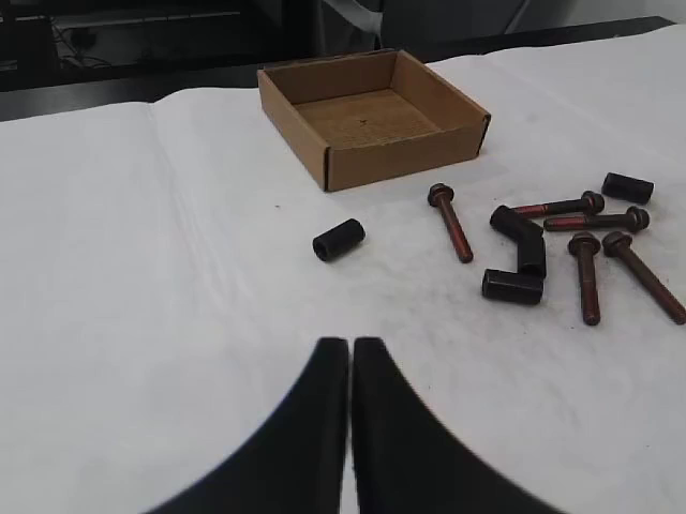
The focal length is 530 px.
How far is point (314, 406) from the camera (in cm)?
8.5
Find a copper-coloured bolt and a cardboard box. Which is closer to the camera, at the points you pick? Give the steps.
Copper-coloured bolt: pixel (592, 202), depth ≈ 40.1 cm
Cardboard box: pixel (366, 118), depth ≈ 51.0 cm
Compare the depths: 40.1 < 51.0
Closer: copper-coloured bolt
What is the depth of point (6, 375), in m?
0.274
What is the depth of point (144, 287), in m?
0.327
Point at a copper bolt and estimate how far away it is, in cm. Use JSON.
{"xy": [584, 245], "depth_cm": 36.2}
